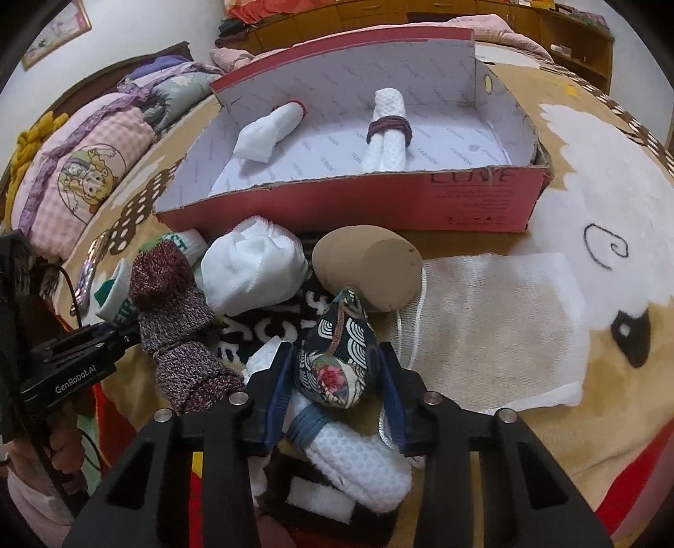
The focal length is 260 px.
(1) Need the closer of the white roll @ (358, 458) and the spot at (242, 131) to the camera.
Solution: white roll @ (358, 458)
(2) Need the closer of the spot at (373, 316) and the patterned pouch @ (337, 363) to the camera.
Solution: patterned pouch @ (337, 363)
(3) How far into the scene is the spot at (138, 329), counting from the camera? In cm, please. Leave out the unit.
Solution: 15
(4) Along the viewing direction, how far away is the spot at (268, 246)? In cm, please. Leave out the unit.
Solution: 11
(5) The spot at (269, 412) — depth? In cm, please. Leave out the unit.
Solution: 7
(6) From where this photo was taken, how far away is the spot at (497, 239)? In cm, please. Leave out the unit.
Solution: 13
